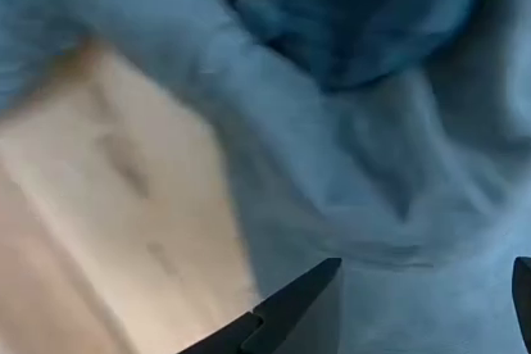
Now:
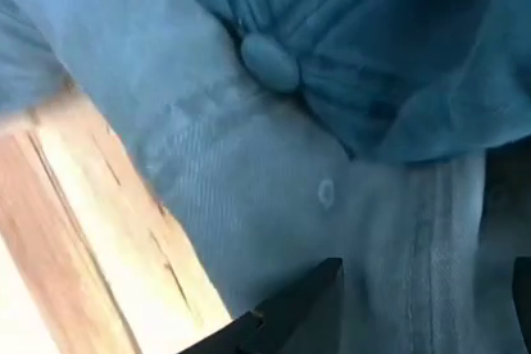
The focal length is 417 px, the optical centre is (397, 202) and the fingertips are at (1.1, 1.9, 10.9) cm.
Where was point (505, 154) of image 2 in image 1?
[433, 56]
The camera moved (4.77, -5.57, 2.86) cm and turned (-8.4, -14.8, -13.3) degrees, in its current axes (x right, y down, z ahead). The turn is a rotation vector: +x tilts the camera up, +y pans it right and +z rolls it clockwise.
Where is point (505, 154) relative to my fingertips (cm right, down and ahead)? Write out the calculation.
Same point in image 1: (433, 56)
Lens distortion: small
Without the rotation = (433, 56) rotated by (8.4, 14.8, 13.3) degrees = (598, -3)
Shift in y = -3 - 154 = -157 px
Pixels from centre = -3 - 202 = -205 px
Depth = (focal length * move down - pixels from centre * move ahead) / shift = (417 * (-5.57) - (-205) * 2.86) / (-157) = (-2322.69 - (-586.3)) / (-157) = -1736.39 / (-157) = 11.1 cm
Right of the camera = (x - centre x) * depth / focal length = (505 - 397) * 11.1 / 417 = 2.9 cm
Down from the camera = (y - centre y) * depth / focal length = (154 - 202) * 11.1 / 417 = -1.3 cm
Offset = (right, down, depth) - fingertips = (2.9, -1.3, 11.1) - (1.1, 1.9, 10.9) = (1.8, -3.2, 0.2) cm
Between the fingers? no
